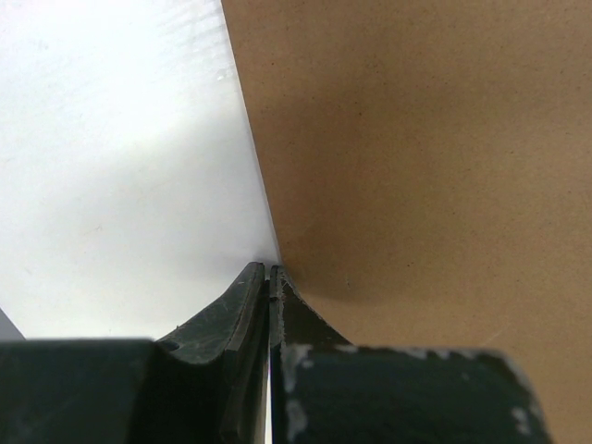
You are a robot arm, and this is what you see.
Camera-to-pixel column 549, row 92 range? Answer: Around 0.109 meters.
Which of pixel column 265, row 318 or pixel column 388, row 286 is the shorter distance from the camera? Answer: Should be pixel column 265, row 318.
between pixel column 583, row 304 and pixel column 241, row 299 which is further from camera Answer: The more distant is pixel column 583, row 304.
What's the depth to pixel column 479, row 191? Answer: It's roughly 0.125 meters from the lens.
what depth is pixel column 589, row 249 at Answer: Its depth is about 0.132 meters.
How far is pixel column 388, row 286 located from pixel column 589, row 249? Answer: They're about 0.066 meters apart.
